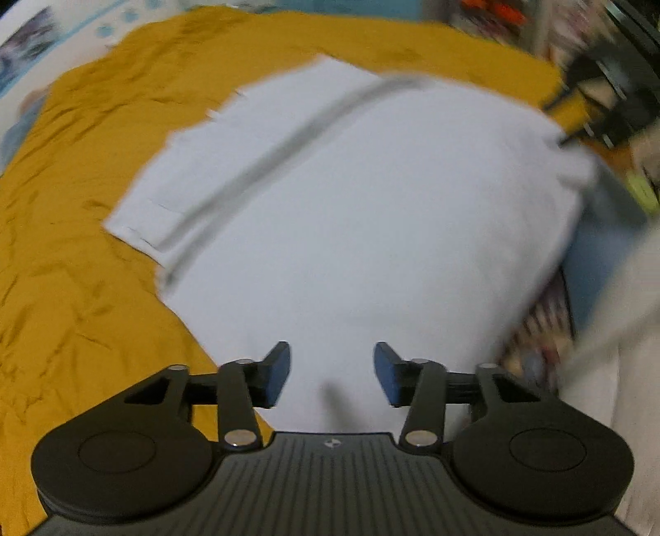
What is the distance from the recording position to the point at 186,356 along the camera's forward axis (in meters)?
0.227

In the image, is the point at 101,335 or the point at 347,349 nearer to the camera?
the point at 347,349

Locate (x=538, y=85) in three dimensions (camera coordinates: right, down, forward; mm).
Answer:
(423, -388, 427)

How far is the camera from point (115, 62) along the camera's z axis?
814 millimetres

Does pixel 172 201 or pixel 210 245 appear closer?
pixel 210 245

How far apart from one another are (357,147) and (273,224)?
5.32 inches

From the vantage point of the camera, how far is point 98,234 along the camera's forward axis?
349mm

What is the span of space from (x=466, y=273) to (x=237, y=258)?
19.4 centimetres

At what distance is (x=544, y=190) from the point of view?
0.257 metres

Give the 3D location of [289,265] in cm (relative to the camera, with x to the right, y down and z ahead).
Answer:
(-3.3, -0.9, 25.1)

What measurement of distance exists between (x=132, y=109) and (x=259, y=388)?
88.1 centimetres

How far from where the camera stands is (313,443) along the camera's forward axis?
0.061 meters

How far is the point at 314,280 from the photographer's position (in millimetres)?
235

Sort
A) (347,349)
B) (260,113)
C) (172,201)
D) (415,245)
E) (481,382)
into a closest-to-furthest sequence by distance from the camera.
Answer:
(481,382) → (347,349) → (415,245) → (172,201) → (260,113)

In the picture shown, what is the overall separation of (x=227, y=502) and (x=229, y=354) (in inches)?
7.13

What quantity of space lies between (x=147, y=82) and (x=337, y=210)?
93.9 centimetres

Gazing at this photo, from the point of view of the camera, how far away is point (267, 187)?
32.1 centimetres

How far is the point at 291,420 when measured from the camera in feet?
0.608

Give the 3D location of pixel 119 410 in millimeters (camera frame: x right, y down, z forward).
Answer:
(-55, 35, 60)

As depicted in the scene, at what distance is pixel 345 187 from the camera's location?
0.952ft

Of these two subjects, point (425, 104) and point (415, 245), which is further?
point (425, 104)

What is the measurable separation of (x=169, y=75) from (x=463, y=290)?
978 mm

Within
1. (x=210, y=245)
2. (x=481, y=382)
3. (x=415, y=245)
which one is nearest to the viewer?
(x=481, y=382)
